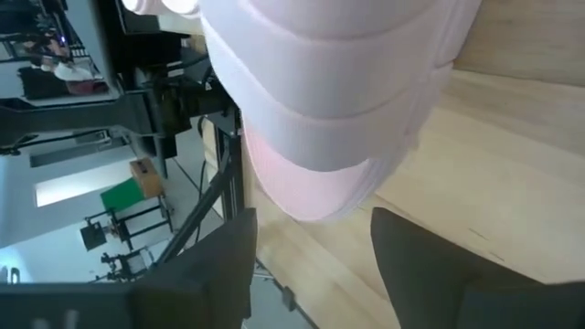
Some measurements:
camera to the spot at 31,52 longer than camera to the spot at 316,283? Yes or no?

Yes

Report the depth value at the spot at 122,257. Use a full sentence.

Looking through the camera, the spot at 122,257 is about 469.2 cm away.

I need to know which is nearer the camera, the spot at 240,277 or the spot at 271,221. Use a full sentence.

Of the spot at 240,277 and the spot at 271,221, nearest the camera position is the spot at 240,277.

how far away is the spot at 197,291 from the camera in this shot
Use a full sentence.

The distance between the lens and the spot at 197,291 is 5.2 cm.

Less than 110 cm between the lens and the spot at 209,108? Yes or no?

Yes

